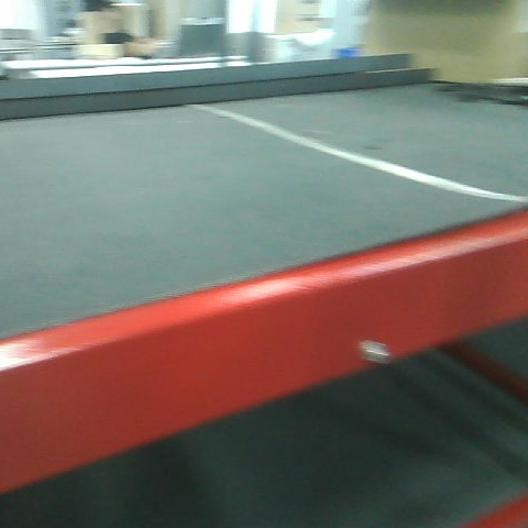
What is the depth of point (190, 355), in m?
0.39
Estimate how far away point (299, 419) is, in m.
1.45
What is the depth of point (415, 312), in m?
0.48
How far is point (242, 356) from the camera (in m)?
0.41
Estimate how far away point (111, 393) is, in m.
0.37
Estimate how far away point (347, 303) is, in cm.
43.8
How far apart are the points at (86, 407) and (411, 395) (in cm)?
136.1
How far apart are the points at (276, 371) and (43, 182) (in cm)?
46.9
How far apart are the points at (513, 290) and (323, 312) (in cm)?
23.3
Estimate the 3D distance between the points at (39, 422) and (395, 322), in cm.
30.4
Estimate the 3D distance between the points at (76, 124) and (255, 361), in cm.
89.9
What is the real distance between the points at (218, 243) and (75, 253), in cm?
13.3
